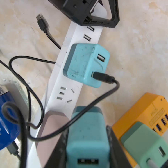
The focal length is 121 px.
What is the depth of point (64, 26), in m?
0.200
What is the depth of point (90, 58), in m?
0.131
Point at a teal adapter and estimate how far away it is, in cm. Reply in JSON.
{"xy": [87, 152], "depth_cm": 6.8}
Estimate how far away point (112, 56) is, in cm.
21.7
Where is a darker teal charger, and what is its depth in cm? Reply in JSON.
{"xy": [87, 140], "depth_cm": 7.0}
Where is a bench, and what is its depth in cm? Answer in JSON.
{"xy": [142, 56], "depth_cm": 23.2}
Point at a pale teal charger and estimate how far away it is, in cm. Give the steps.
Position in the image: (84, 64)
Opposite edges: (80, 82), (93, 44)
Size in pixels = sqrt((93 - 80)**2 + (82 - 44)**2) = 40 px
Real size ~ 4.3 cm
Distance from the camera = focal length * real size / size in pixels = 121 * 4.3 / 40 = 13.0 cm
